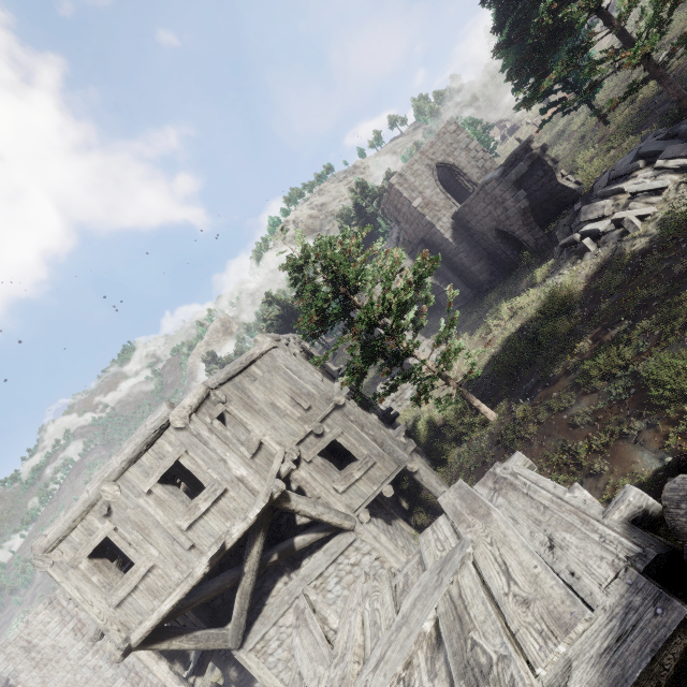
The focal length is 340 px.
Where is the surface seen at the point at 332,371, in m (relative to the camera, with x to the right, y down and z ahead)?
(-0.54, 1.36, 16.38)

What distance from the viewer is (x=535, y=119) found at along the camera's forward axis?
49125 millimetres

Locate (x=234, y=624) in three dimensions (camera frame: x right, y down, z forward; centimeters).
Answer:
(-291, 750, 918)

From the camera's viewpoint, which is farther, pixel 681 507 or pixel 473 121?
pixel 473 121

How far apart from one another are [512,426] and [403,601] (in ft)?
30.2

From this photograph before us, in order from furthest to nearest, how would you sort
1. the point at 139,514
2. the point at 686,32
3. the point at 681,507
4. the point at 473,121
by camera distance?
the point at 473,121, the point at 686,32, the point at 139,514, the point at 681,507

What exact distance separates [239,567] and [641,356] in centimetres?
1131

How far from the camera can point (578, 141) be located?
24.4 m

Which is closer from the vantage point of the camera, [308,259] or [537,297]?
[308,259]

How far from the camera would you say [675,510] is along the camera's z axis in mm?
1879

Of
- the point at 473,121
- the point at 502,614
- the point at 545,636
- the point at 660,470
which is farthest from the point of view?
the point at 473,121

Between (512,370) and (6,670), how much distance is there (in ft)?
111

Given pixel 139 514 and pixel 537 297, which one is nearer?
pixel 139 514

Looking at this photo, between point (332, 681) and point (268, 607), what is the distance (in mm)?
7727

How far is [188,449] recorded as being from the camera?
25.5 ft

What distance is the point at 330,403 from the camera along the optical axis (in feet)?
33.0

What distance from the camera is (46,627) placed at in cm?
2095

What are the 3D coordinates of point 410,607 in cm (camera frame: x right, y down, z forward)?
(65, 255, 333)

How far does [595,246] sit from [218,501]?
1600 centimetres

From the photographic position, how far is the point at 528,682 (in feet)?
6.23

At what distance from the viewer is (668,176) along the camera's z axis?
38.9ft

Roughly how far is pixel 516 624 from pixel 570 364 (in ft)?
31.8

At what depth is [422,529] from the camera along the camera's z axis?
39.6 ft
